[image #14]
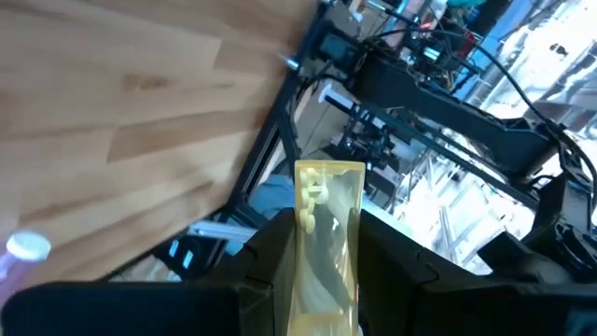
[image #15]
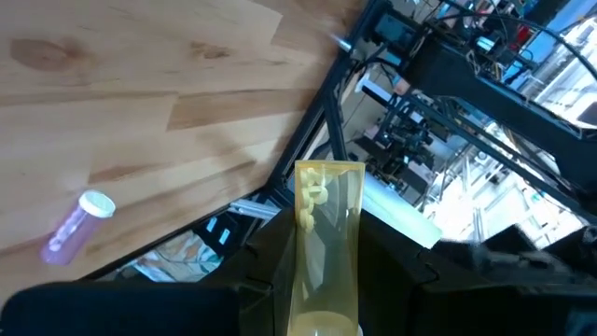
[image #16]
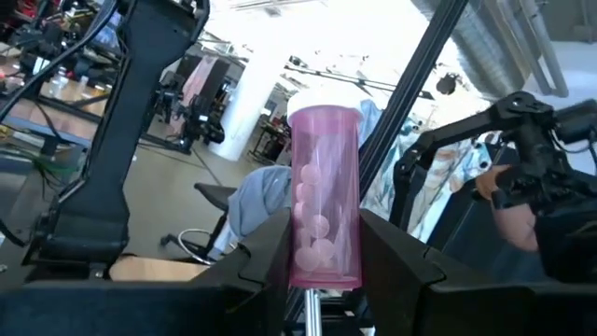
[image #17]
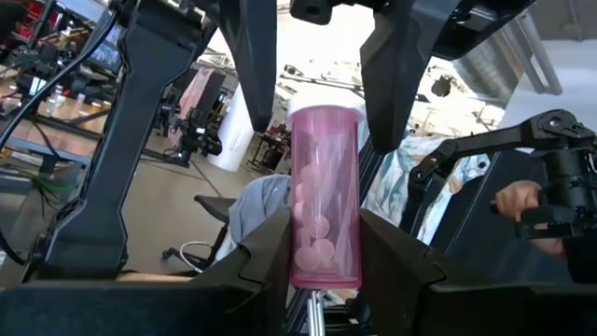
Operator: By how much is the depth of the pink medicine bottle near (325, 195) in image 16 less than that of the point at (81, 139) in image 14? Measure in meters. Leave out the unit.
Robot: 0.141
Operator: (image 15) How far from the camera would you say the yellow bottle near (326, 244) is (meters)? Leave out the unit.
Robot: 0.093
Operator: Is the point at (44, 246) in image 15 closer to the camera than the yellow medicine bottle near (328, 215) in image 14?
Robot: Nope.
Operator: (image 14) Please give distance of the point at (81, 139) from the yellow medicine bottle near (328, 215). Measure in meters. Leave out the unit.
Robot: 0.233
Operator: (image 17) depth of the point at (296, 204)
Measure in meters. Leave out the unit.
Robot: 0.098
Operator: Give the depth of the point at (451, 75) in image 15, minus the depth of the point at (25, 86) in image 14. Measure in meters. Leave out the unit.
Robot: 0.248
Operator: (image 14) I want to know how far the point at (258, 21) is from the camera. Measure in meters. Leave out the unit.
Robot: 0.351
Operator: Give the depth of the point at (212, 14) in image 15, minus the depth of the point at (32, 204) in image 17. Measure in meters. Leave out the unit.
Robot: -1.738
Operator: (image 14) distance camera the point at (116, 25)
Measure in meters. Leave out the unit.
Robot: 0.208
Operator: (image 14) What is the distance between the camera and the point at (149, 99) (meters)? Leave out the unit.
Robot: 0.274
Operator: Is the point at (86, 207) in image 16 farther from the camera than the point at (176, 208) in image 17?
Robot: Nope.
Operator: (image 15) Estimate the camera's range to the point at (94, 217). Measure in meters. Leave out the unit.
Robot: 0.249
